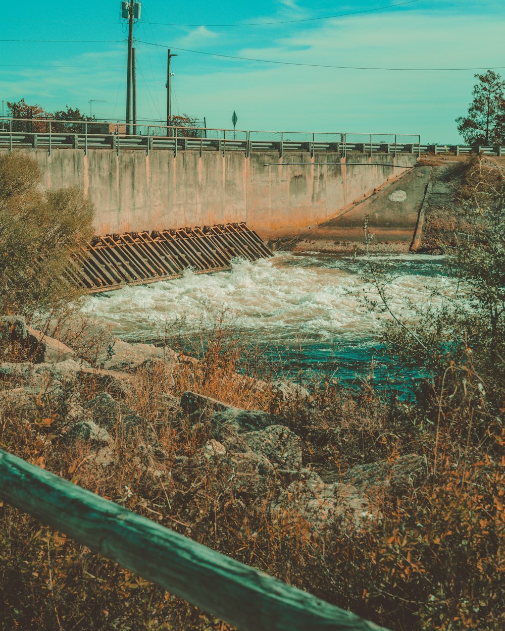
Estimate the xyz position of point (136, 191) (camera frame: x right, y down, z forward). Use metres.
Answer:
(-4.33, -4.65, 25.80)

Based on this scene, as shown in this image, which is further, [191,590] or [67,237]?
[67,237]

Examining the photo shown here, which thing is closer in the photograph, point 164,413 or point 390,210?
point 164,413

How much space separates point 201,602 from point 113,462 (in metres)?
2.99

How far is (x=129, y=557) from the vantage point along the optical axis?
225 cm

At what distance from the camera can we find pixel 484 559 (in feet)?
10.7

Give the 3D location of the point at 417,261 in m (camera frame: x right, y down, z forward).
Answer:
(7.32, -2.39, 30.66)

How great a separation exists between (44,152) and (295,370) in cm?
1367

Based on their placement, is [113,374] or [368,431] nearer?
[368,431]

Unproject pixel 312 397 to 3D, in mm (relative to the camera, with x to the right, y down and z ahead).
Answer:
(658, 890, 7531)

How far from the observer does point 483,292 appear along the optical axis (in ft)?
21.0

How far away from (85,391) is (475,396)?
4.28 meters

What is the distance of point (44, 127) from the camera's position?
39438 mm

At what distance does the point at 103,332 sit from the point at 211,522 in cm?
928

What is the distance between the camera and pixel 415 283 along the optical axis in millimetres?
24438

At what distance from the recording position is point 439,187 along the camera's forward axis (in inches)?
1433

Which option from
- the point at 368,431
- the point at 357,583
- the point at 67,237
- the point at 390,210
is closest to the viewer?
the point at 357,583

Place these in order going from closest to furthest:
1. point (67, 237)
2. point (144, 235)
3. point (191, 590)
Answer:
point (191, 590), point (67, 237), point (144, 235)

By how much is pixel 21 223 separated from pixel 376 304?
34.3 ft

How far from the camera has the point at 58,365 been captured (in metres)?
8.51

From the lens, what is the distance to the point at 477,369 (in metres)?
5.95

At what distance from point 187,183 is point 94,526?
26676mm

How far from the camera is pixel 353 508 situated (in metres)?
4.27
